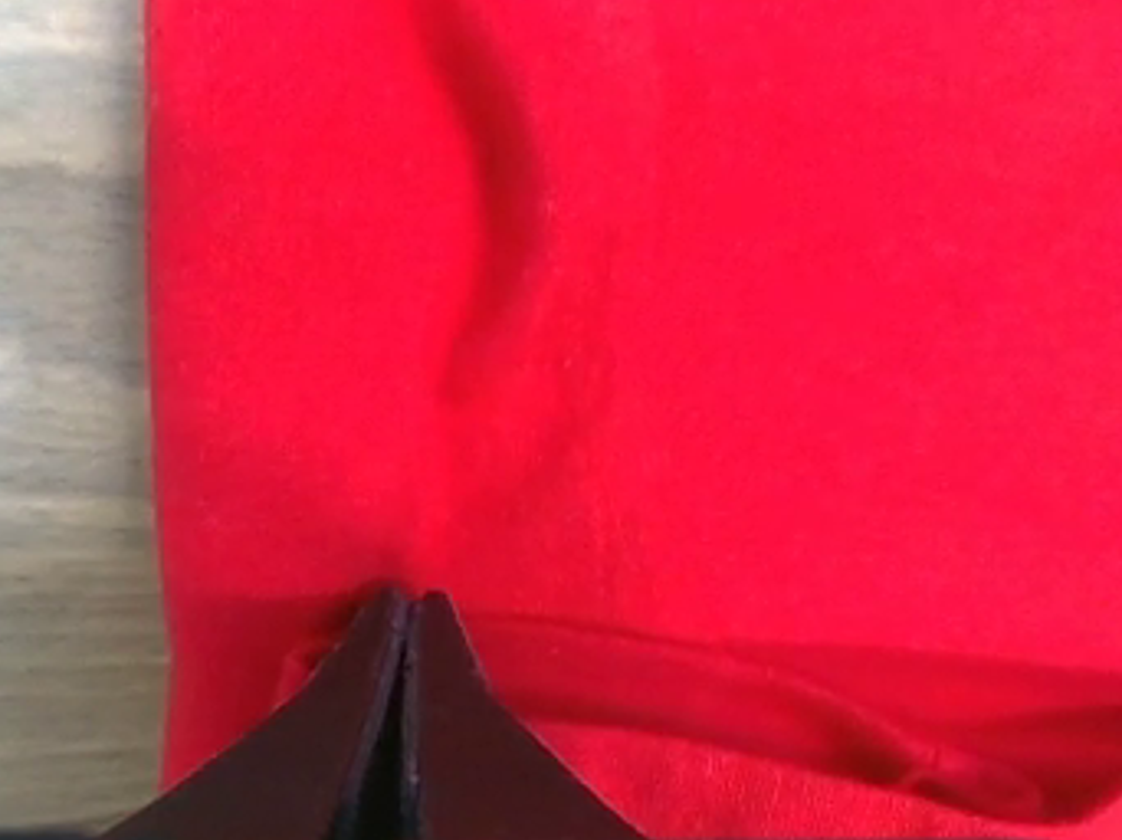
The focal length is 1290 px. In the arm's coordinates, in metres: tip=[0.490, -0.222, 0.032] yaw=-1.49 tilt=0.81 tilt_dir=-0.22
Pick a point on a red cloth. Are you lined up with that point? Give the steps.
Red cloth: at (828, 165)
Going straight down, the gripper lands at: (389, 606)
Offset right in the picture ≈ 0.058 m
Offset up in the picture ≈ 0.054 m
Picture right, in the arm's axes = (cos(yaw), sin(yaw)) = (cos(-1.49), sin(-1.49)) = (0.081, -0.997)
Picture up, in the arm's axes = (-sin(yaw), cos(yaw)) = (0.997, 0.081)
Move = offset right × picture right + offset up × picture up = 0.058 × (0.081, -0.997) + 0.054 × (0.997, 0.081) = (0.059, -0.053) m
New position = tip + move = (0.490, -0.222) + (0.059, -0.053) = (0.549, -0.275) m
Distance to move = √(0.059² + (-0.053)²) = 0.079 m
Lined up (within 0.02 m)? 0.079 ≥ 0.02, so no
